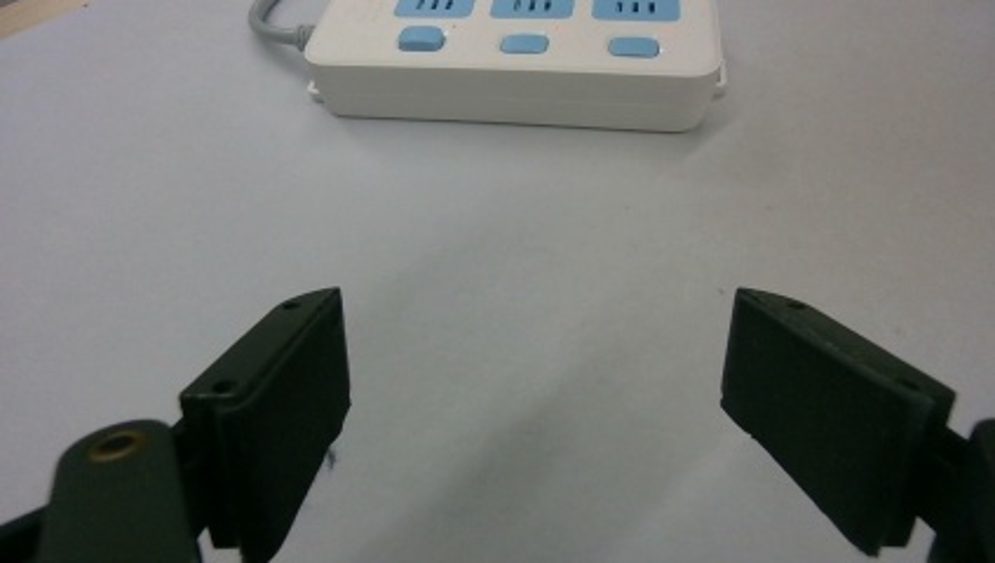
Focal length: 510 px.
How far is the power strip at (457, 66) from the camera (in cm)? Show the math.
Real size ≈ 16.5 cm
Opposite edges: (308, 66), (726, 66)
Size in the image = 726 - 308 = 418 px
Depth = focal length × real size / size in the image = 510 × 16.5 / 418 = 20.1 cm
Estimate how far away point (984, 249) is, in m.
0.18
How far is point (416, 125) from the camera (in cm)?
22.5
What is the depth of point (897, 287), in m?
0.17
